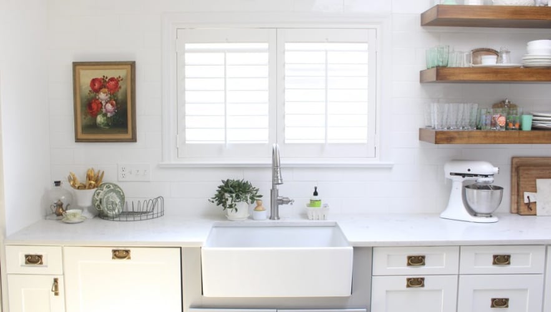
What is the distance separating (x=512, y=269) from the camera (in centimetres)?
244

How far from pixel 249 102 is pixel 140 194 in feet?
2.84

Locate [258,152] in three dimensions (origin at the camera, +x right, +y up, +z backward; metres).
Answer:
(-0.10, 0.02, -2.95)

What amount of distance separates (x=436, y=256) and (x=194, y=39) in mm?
1796

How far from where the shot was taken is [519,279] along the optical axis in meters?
2.44

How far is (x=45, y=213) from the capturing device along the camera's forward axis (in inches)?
112

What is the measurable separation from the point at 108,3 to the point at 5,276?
160 centimetres

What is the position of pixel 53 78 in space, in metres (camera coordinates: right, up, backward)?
(-1.31, 0.46, -2.91)

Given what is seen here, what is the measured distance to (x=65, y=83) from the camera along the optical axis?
2922mm

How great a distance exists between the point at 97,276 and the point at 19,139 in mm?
846

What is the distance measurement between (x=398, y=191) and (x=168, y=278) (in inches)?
57.6

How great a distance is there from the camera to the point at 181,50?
2902 mm

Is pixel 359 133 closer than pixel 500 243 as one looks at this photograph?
No

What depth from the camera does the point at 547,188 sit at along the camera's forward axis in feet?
9.75

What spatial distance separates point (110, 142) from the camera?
295cm

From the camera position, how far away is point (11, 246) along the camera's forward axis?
241 centimetres

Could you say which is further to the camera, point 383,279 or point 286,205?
point 286,205

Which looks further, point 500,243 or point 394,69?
point 394,69

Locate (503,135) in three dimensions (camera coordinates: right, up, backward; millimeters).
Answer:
(1266, 112, -2725)

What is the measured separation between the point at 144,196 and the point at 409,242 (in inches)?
62.0

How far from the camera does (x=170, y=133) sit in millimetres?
2943
